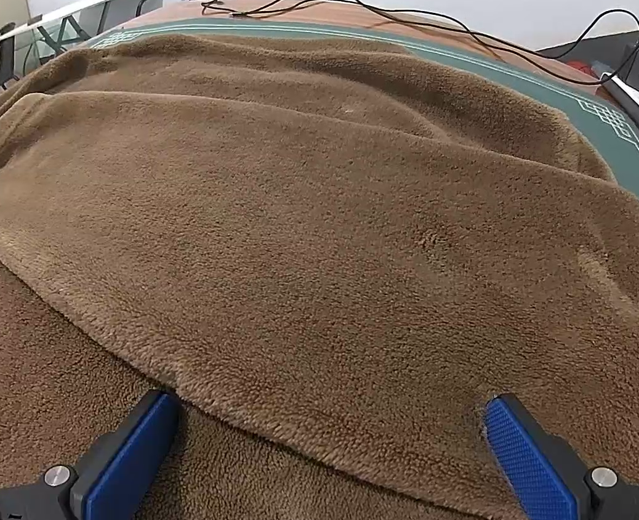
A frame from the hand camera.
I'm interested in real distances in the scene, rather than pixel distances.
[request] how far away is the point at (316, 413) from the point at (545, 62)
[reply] 60.2 centimeters.
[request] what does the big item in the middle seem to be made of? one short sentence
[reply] It looks like a soft, fuzzy fleece fabric.
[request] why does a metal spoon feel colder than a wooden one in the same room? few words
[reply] metal conducts heat away faster
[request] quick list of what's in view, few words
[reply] brown fuzzy cloth, green mat with pale border, black cables, blue gripper pads
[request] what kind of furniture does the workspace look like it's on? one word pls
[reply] Table
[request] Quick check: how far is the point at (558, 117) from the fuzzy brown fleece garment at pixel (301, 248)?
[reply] 17.5 centimeters.
